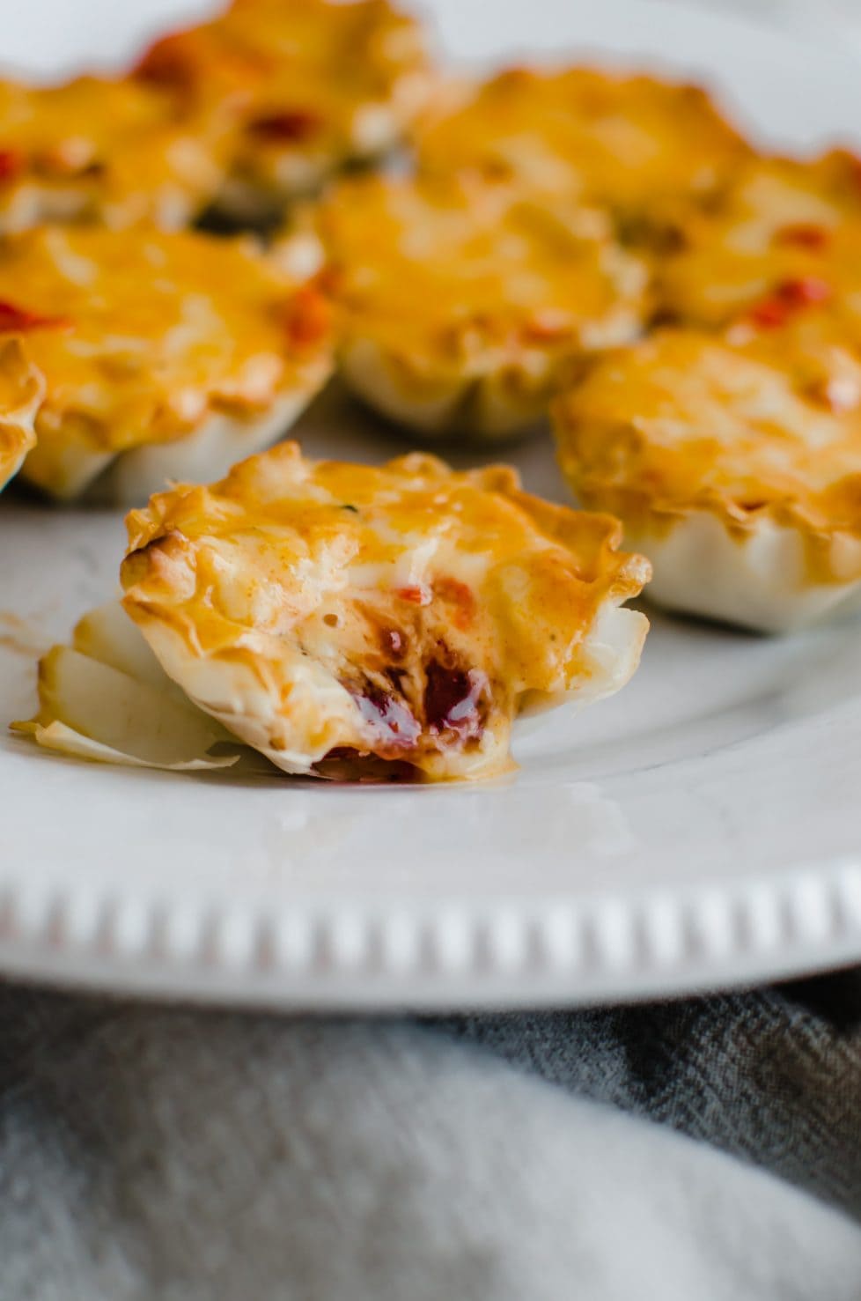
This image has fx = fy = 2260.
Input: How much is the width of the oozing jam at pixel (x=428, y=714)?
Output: 1.0 cm, roughly.
